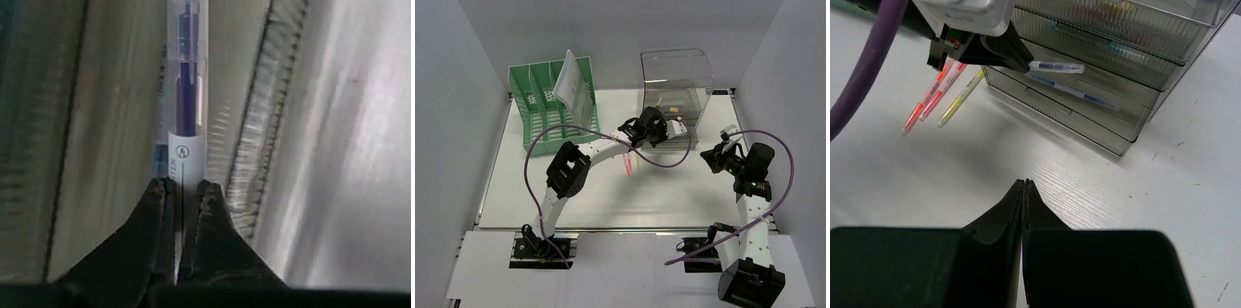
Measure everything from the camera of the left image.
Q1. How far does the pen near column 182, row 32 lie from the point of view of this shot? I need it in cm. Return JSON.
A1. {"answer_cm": 13.0}

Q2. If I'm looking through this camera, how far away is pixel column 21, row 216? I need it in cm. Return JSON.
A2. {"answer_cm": 19.5}

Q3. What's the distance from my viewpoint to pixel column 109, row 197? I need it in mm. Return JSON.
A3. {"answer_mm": 269}

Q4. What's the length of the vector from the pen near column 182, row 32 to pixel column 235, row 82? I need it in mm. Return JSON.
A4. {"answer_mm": 121}

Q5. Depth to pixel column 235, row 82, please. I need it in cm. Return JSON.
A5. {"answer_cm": 24.9}

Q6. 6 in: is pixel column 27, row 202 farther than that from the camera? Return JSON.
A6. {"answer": true}

